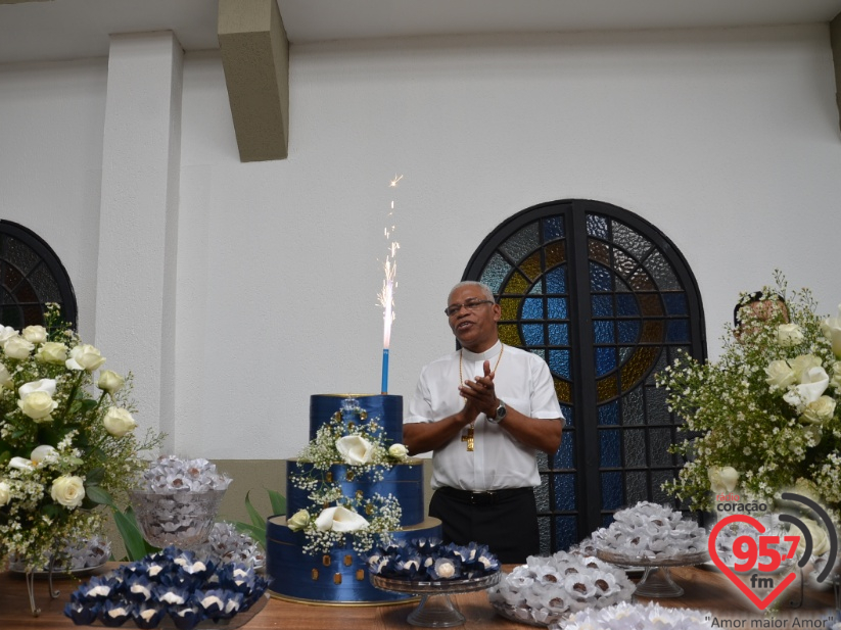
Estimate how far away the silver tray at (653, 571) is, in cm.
174.9
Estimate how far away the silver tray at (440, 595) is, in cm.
152.2
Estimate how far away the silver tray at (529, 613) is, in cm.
154.0
